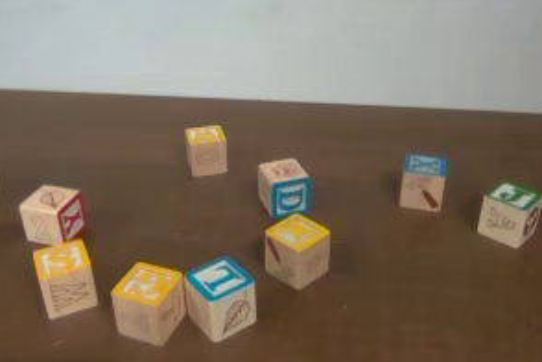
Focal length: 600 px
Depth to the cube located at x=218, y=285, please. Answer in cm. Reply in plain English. Relative to the camera, the cube located at x=218, y=285 sits at a depth of 33.4cm.
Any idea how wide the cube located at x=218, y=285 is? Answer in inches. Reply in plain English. Width-wise, the cube located at x=218, y=285 comes in at 1.7in.
